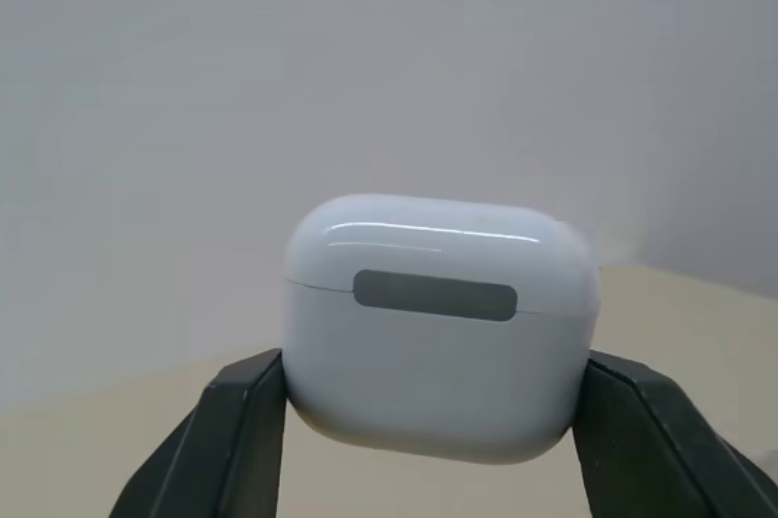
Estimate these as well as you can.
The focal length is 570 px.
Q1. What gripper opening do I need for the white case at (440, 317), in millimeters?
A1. 47

